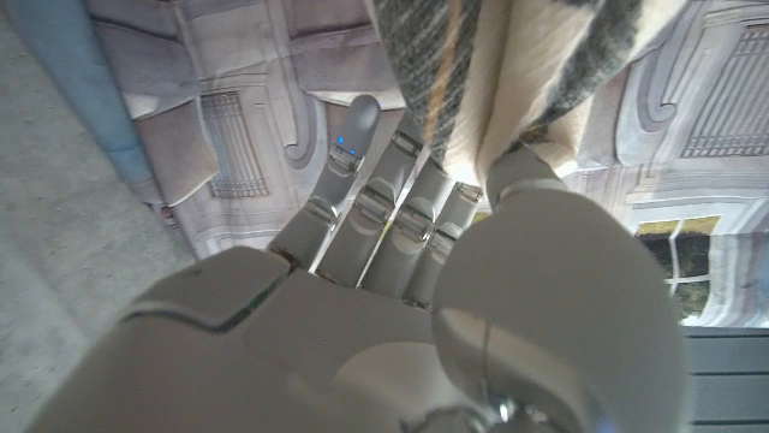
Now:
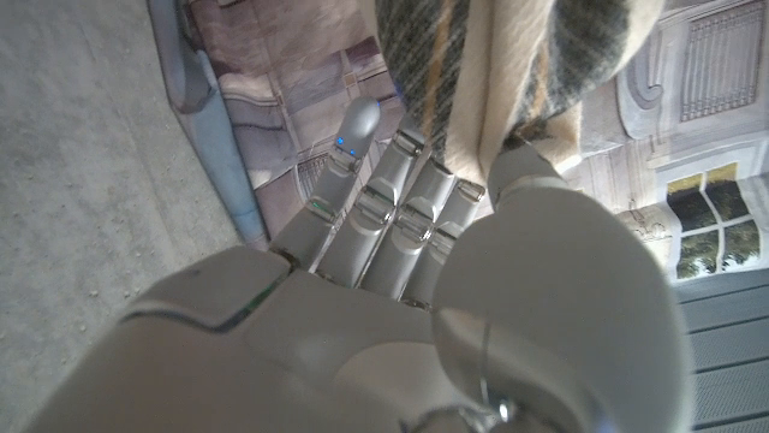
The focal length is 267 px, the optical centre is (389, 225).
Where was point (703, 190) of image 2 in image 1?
[673, 239]
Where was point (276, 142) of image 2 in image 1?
[169, 58]
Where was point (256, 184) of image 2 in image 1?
[134, 113]
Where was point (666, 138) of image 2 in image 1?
[657, 172]
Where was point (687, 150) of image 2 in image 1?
[675, 192]
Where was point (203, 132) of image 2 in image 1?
[32, 17]
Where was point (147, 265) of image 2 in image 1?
out of view
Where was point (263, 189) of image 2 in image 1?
[146, 121]
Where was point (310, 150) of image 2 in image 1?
[215, 81]
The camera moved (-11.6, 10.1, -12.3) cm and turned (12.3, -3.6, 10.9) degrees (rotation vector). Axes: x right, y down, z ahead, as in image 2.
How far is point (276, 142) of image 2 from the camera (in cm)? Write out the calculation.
Same point in image 1: (169, 58)
Lens distortion: small, but non-square pixels can throw off triangulation
Depth by eye ≈ 66.0 cm
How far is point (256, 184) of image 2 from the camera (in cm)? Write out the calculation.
Same point in image 1: (134, 113)
Lens distortion: small, but non-square pixels can throw off triangulation
Depth by eye ≈ 64.7 cm
